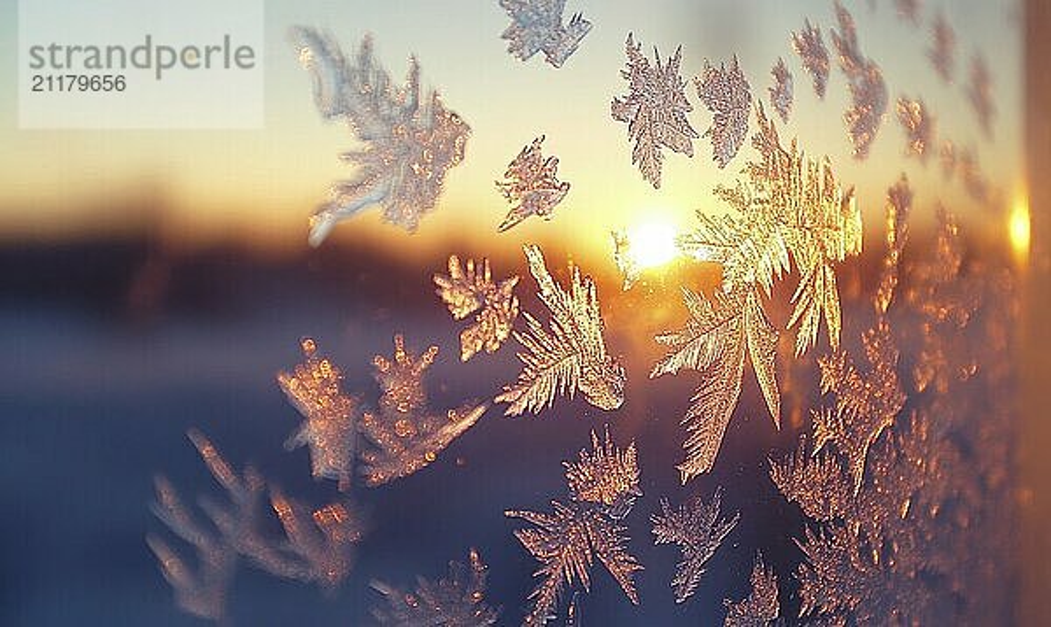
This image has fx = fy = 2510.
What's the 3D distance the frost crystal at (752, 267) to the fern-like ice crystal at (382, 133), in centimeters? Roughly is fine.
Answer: My estimate is 4 cm.
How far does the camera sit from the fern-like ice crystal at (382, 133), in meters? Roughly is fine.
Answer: 0.20 m, roughly.
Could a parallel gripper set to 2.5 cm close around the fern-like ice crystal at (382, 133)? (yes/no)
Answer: Yes
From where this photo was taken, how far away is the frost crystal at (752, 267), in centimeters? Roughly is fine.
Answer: The camera is 21 cm from the frost crystal at (752, 267).
